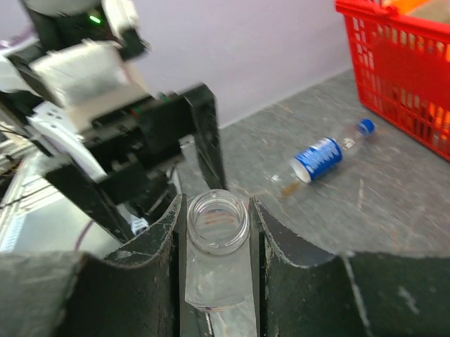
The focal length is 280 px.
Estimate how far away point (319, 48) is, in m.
0.770
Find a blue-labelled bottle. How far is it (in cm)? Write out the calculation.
Pixel: (322, 156)
Opposite edges: (276, 185), (374, 125)
Span in pixels = sqrt((374 - 276)^2 + (185 - 125)^2) = 115 px
Physical span ≈ 22.1 cm
Depth = focal length * physical span / span in pixels = 280 * 22.1 / 115 = 53.8 cm
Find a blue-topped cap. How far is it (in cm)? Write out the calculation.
Pixel: (366, 126)
Opposite edges: (360, 121), (372, 133)
Span in pixels = sqrt((372 - 360)^2 + (133 - 121)^2) = 17 px
Physical span ≈ 3.2 cm
Depth = focal length * physical span / span in pixels = 280 * 3.2 / 17 = 52.7 cm
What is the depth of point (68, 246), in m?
0.634
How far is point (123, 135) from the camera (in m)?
0.215
